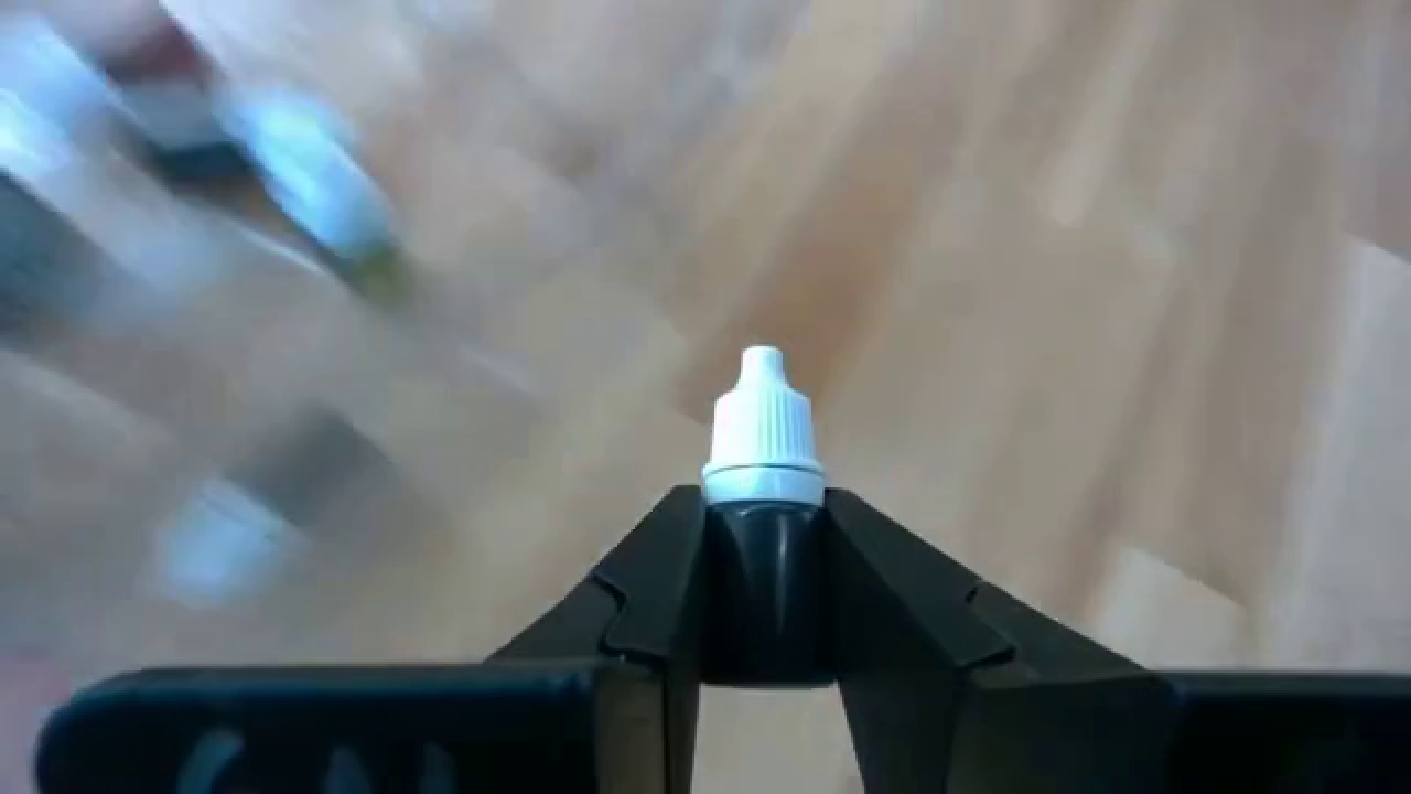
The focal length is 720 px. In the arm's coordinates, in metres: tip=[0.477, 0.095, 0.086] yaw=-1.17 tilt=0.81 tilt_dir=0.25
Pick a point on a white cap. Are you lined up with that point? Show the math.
White cap: pixel (766, 420)
Spot straight below the gripper: (776, 527)
Gap right in the picture ≈ -0.004 m
Gap up in the picture ≈ 0.011 m
Picture right, in the arm's axes = (cos(yaw), sin(yaw)) = (cos(-1.17), sin(-1.17)) = (0.390, -0.921)
Picture up, in the arm's axes = (-sin(yaw), cos(yaw)) = (0.921, 0.390)
Move = gap right × picture right + gap up × picture up = -0.004 × (0.390, -0.921) + 0.011 × (0.921, 0.390) = (0.009, 0.008) m
New position = tip + move = (0.477, 0.095) + (0.009, 0.008) = (0.486, 0.103) m
Length of the move = √(0.009² + 0.008²) = 0.012 m
Lined up (within 0.02 m)? 0.012 < 0.02, so yes
